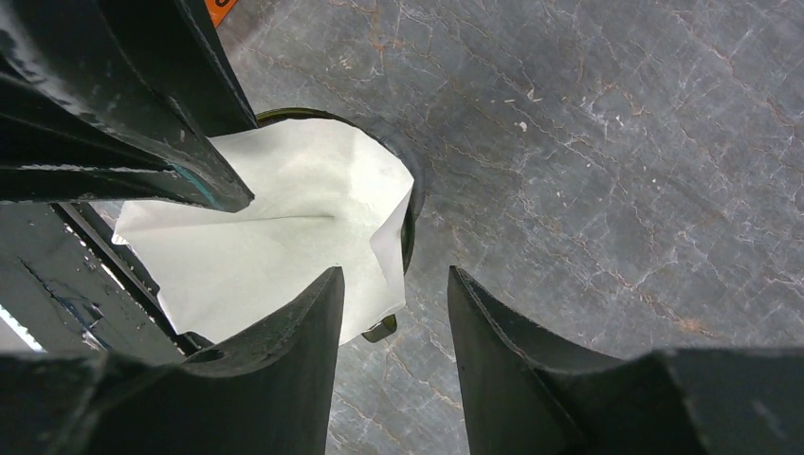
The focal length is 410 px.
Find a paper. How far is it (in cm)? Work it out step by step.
Location: (232, 263)
Opposite edges: (116, 229), (400, 231)
Size in pixels = √((400 - 116)² + (231 - 229)²) = 284 px
Physical size ≈ 11.1 cm
Depth = focal length · physical size / size in pixels = 410 · 11.1 / 284 = 16.0 cm
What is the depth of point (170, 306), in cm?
15.1
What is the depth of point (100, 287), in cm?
39.5
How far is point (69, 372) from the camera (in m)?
0.03
